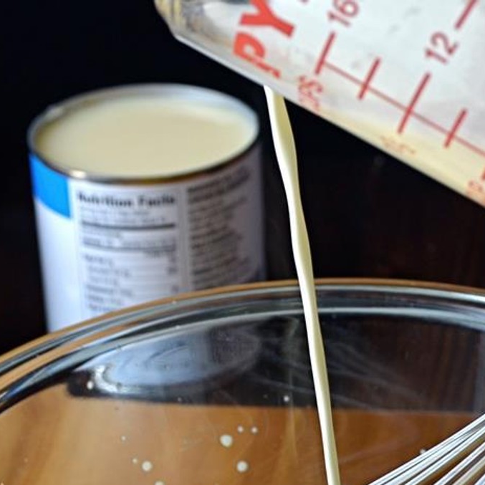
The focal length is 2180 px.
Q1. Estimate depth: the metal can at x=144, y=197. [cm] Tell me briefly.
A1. Depth: 68.4 centimetres.

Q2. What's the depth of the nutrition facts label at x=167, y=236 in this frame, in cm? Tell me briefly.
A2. 69.4 centimetres from the camera.

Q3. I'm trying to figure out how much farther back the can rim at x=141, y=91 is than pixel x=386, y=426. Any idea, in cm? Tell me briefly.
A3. About 10.6 centimetres.

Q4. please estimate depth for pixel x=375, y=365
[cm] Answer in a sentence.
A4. The depth is 62.6 centimetres.

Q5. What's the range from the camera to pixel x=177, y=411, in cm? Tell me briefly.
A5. 62.0 centimetres, roughly.

